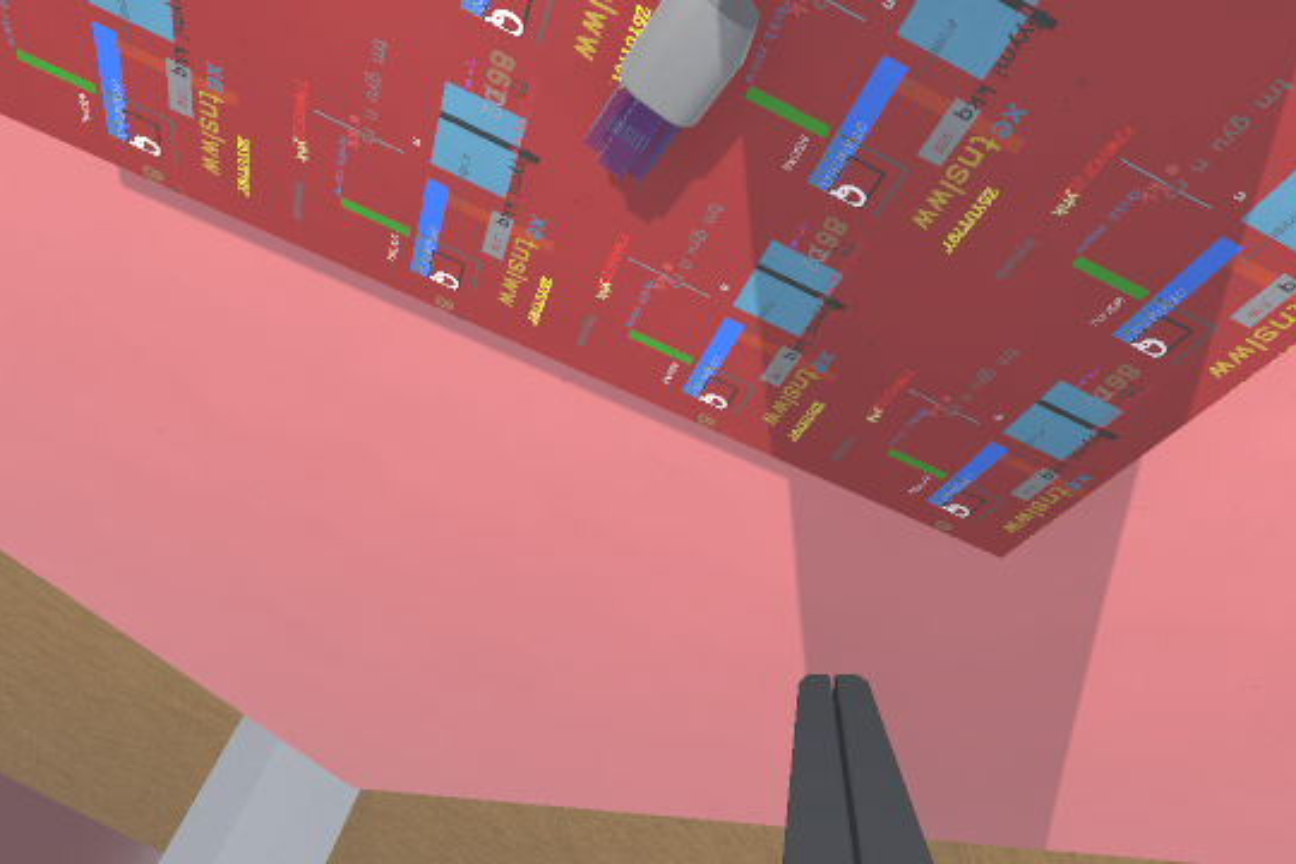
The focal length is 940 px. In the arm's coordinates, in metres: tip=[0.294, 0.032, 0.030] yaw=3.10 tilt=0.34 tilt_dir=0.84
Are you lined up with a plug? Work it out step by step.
Plug: at (670, 80)
Going straight down, the gripper lands at: (888, 310)
Gap right in the picture ≈ -0.039 m
Gap up in the picture ≈ 0.049 m
Picture right, in the arm's axes = (cos(yaw), sin(yaw)) = (cos(3.10), sin(3.10)) = (-0.999, 0.042)
Picture up, in the arm's axes = (-sin(yaw), cos(yaw)) = (-0.042, -0.999)
Move = gap right * picture right + gap up * picture up = -0.039 * (-0.999, 0.042) + 0.049 * (-0.042, -0.999) = (0.037, -0.051) m
New position = tip + move = (0.294, 0.032) + (0.037, -0.051) = (0.331, -0.019) m
Distance to move = sqrt(0.037^2 + (-0.051)^2) = 0.063 m
Lined up (within 0.02 m)? 0.063 >= 0.02, so no
